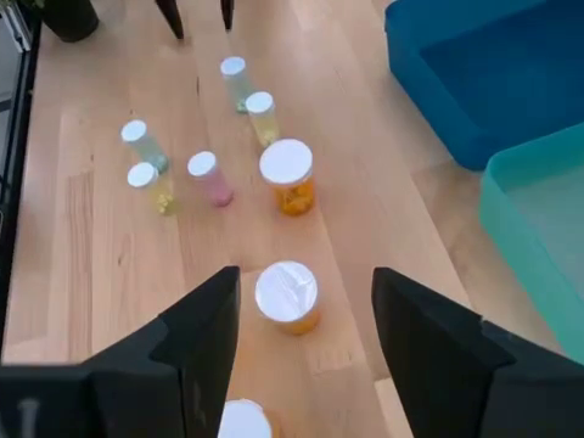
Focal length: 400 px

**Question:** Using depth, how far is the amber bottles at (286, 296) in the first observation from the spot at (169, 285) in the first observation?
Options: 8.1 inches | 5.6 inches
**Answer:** 5.6 inches

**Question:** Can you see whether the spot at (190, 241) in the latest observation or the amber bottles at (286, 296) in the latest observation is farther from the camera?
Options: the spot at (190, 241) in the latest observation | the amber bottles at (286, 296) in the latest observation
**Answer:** the spot at (190, 241) in the latest observation

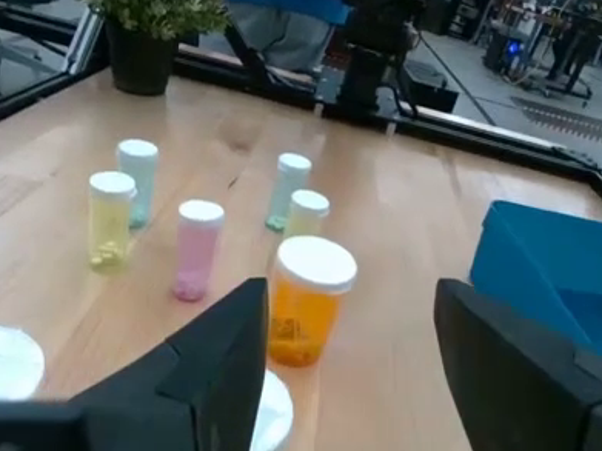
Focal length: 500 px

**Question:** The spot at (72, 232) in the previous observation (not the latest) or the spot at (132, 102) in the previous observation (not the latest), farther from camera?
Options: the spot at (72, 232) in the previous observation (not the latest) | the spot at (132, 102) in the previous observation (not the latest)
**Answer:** the spot at (132, 102) in the previous observation (not the latest)

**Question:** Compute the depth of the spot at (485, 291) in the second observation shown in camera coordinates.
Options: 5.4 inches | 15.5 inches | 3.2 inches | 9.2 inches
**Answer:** 15.5 inches

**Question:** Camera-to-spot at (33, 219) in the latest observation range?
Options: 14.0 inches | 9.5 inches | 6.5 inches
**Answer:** 14.0 inches

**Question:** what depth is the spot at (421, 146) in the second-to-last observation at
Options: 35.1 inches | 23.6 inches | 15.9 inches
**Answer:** 15.9 inches

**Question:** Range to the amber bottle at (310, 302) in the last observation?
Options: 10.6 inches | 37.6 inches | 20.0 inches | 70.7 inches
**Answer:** 10.6 inches

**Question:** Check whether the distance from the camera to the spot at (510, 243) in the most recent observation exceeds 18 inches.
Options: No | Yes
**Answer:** No

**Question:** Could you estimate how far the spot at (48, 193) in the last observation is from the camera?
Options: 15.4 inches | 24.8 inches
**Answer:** 15.4 inches

